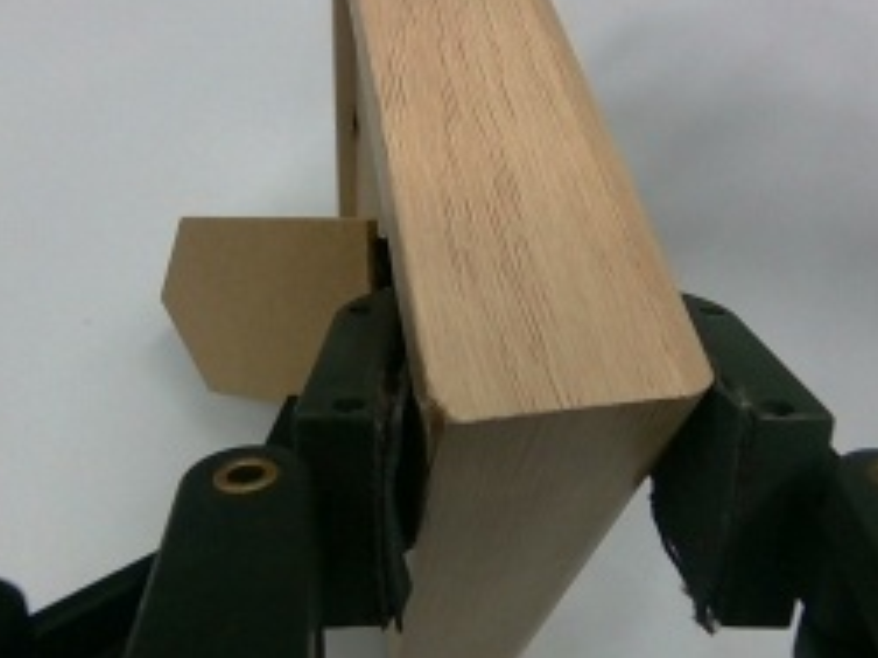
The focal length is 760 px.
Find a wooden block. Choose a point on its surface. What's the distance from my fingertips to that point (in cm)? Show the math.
Where the fingertips would meet: pixel (523, 379), depth ≈ 11.4 cm
Wooden block: pixel (564, 372), depth ≈ 6.2 cm
Forward = object depth − fingertip depth = 6.2 − 11.4 = -5.2 cm
Right of the fingertips ≈ -0.1 cm
Down from the fingertips ≈ -0.4 cm
Straight-line distance = √(forward² + right² + down²) = √((-5.2)² + (-0.1)² + (-0.4)²) = 5.2 cm
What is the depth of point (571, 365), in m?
0.063
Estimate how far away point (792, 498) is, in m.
0.064
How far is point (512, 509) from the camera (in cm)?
7.4
